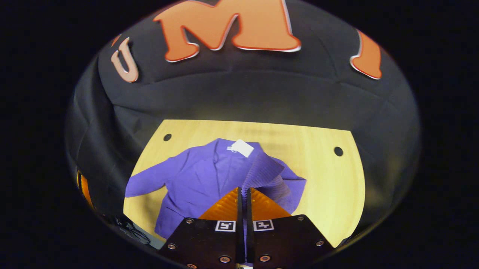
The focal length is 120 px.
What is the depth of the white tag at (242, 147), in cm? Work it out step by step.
Physical size ≈ 8.2 cm
Opposite edges: (233, 143), (251, 152)
Size in the image = √((251 − 233)² + (152 − 143)²) = 20 px
Depth = focal length × physical size ÷ size in the image = 120 × 8.2 ÷ 20 = 49.2 cm
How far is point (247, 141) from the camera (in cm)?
49.6
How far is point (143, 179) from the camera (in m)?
0.372
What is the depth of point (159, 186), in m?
0.363
